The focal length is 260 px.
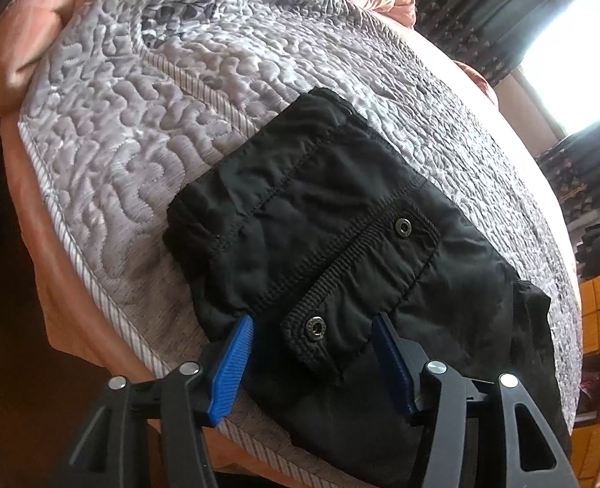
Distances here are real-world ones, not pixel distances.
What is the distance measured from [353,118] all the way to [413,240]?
0.307ft

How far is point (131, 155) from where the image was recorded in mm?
144

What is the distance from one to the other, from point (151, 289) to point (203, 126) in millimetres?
122

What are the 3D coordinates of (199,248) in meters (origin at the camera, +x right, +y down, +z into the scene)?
(-0.046, 0.002, 0.114)

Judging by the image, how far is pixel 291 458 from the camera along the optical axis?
11.7cm

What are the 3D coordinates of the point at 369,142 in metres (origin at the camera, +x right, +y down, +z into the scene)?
(0.046, -0.069, 0.162)

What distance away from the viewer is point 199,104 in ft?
0.58

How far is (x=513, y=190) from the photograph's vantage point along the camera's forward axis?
0.38m

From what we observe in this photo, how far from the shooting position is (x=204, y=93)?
18.3cm

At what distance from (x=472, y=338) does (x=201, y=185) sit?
0.20 m

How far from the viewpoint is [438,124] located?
32.5cm

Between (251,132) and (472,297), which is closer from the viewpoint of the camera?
(472,297)

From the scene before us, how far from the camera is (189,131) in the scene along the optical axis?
6.56 inches

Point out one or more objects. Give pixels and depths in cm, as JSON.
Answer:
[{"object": "black pants", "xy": [325, 233], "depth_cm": 14.0}, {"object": "grey quilt", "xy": [114, 132], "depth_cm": 14.5}]

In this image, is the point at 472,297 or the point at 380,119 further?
the point at 380,119

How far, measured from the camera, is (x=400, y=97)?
30.8 centimetres

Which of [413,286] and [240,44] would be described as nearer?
[413,286]

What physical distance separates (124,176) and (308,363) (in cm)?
15.7
